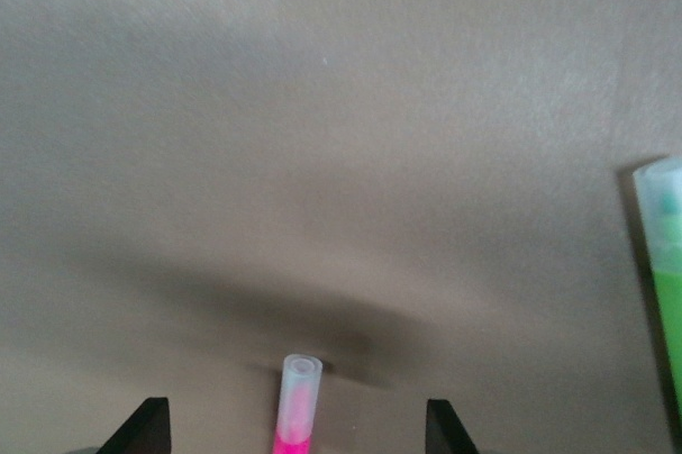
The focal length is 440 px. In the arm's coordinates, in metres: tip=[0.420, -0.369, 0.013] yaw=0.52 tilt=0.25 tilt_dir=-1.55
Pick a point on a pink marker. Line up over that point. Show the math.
Pink marker: pixel (301, 369)
Going straight down, the gripper lands at: (306, 398)
Offset right in the picture ≈ -0.001 m
Offset up in the picture ≈ 0.014 m
Picture right, in the arm's axes = (cos(yaw), sin(yaw)) = (cos(0.52), sin(0.52)) = (0.868, 0.497)
Picture up, in the arm's axes = (-sin(yaw), cos(yaw)) = (-0.497, 0.868)
Move = offset right · picture right + offset up · picture up = -0.001 · (0.868, 0.497) + 0.014 · (-0.497, 0.868) = (-0.008, 0.012) m
Target = tip + move = (0.420, -0.369) + (-0.008, 0.012) = (0.412, -0.357) m
Length of the move = √((-0.008)² + 0.012²) = 0.014 m
Lined up to begin with (within 0.02 m)? 0.014 < 0.02, so yes
